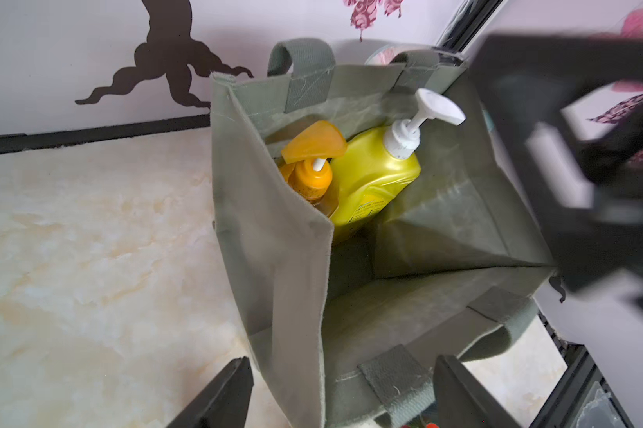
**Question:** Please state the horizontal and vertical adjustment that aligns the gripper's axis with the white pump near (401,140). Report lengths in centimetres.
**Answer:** Shift 6.2 cm to the right and 3.9 cm up.

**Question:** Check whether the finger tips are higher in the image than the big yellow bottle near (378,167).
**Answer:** No.

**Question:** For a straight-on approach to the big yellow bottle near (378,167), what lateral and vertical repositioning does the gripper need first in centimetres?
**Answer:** Translate 4.1 cm to the right and 1.2 cm up.

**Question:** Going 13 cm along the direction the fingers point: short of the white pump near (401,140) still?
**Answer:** yes

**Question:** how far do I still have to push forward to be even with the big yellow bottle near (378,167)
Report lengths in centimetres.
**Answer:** 22.0 cm in the pointing direction.

